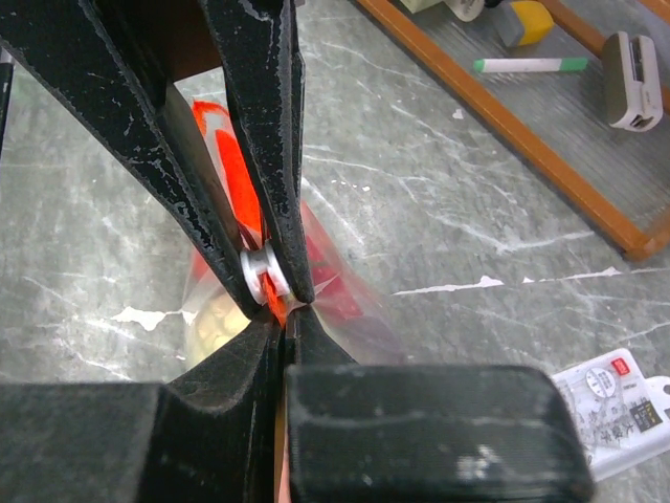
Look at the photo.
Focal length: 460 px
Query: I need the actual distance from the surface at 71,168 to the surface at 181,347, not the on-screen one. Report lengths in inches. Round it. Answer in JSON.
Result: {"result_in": 8}
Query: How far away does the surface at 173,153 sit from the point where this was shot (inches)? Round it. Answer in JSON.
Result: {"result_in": 4}
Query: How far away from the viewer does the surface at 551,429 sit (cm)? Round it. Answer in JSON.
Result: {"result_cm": 3}
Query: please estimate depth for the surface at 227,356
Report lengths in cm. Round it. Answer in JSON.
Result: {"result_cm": 9}
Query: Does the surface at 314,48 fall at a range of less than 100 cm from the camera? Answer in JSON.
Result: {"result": true}
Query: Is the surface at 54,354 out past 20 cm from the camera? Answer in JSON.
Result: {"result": true}
